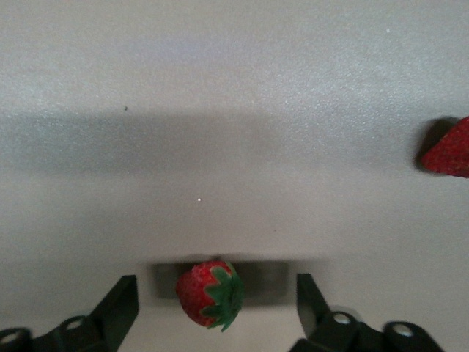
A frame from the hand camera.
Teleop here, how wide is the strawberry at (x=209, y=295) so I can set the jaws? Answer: 0.032 metres
